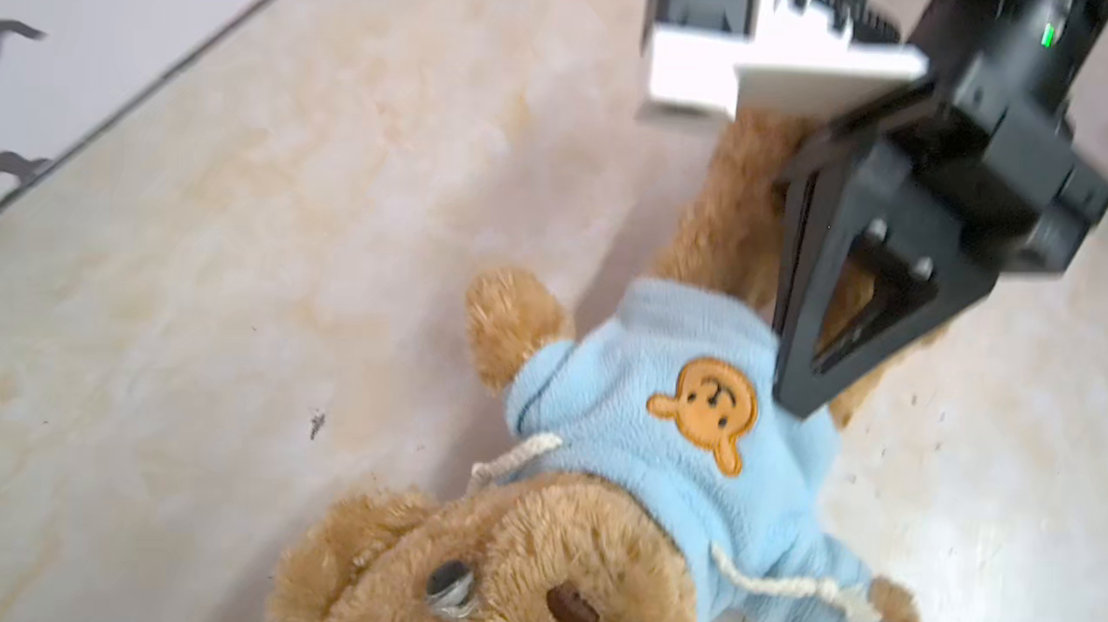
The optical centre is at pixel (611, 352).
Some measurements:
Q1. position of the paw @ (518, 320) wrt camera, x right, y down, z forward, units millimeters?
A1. [-43, -5, 240]

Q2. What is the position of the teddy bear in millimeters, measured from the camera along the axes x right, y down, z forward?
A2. [-20, 64, 156]

